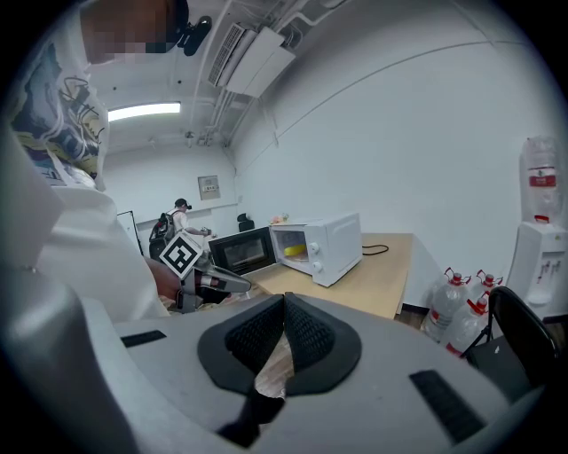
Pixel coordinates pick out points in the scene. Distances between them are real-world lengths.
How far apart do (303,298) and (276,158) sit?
6.902 ft

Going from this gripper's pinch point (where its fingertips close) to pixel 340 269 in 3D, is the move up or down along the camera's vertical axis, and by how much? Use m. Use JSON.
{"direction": "down", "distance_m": 0.114}

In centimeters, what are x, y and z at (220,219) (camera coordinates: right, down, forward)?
(-156.7, -20.0, 308.7)

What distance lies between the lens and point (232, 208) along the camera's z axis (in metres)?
3.272

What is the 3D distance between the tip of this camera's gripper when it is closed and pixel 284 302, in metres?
0.012

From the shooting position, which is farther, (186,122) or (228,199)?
(228,199)

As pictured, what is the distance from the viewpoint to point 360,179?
3.407 feet

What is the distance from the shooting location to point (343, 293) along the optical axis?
0.431 meters

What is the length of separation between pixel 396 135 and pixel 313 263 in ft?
3.740

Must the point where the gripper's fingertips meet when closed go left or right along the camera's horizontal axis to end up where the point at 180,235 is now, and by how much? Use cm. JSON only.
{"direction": "left", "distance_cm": 19.2}

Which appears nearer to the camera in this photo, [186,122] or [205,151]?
[186,122]

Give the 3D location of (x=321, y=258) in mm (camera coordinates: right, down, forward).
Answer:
(132, 111, 463)

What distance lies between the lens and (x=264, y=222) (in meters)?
2.535

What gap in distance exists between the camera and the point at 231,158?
3207 millimetres

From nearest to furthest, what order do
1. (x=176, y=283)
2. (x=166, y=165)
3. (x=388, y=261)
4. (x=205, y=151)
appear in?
(x=176, y=283) → (x=388, y=261) → (x=166, y=165) → (x=205, y=151)

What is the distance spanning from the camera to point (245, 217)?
3.032 metres

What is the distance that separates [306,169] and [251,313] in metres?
1.623

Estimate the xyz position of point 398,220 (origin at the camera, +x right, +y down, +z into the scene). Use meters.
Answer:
(0.884, -0.057, 0.853)

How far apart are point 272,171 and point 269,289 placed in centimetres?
188.1

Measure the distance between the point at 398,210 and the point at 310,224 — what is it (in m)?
0.862

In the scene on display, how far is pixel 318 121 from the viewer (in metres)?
1.217

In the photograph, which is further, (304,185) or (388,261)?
(304,185)

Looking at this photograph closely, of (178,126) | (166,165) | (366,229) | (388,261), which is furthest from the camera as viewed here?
(166,165)

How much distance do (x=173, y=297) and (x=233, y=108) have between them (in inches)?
127.08

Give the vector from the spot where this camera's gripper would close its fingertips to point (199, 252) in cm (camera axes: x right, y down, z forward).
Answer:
(-15.2, -0.7, 11.7)

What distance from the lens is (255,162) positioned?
93.51 inches

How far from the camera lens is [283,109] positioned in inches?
60.46
